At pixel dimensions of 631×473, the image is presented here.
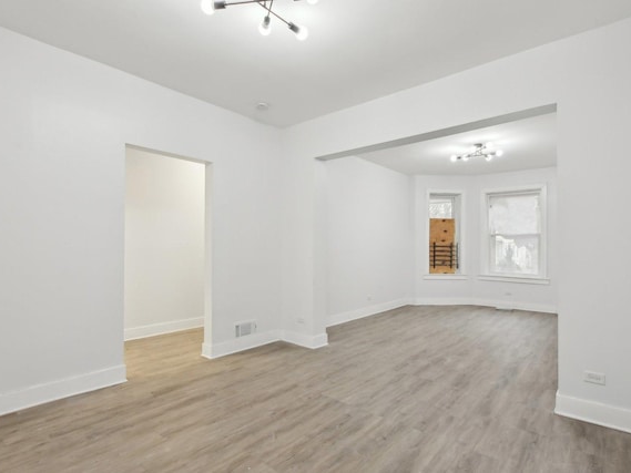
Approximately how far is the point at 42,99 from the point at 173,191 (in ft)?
8.42

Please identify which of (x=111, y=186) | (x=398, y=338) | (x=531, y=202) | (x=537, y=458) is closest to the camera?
(x=537, y=458)

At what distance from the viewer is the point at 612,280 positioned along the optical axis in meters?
2.48

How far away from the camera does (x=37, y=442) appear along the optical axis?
2.30 metres

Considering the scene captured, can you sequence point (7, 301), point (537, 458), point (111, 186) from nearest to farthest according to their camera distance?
point (537, 458)
point (7, 301)
point (111, 186)

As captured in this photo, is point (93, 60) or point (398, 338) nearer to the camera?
point (93, 60)

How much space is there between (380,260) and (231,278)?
135 inches

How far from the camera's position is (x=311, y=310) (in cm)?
453

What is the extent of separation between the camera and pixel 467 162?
6497 millimetres

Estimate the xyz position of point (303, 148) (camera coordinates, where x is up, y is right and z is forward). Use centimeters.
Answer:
(117, -16, 468)

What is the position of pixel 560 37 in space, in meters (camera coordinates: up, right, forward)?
(1.57, 1.92, 2.70)

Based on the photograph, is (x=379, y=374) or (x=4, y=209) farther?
(x=379, y=374)

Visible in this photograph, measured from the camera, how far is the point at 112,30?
2.74m

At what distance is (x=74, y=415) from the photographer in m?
2.67

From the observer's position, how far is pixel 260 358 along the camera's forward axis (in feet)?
13.2

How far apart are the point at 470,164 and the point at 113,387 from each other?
6569mm

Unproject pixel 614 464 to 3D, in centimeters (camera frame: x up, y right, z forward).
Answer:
(-135, 178, 204)

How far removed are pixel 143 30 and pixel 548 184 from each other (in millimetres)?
7238

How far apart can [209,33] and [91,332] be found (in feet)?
9.01

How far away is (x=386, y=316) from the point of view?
6.38 metres

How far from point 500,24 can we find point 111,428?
13.4 feet

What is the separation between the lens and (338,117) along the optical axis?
169 inches

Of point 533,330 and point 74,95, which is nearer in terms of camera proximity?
point 74,95
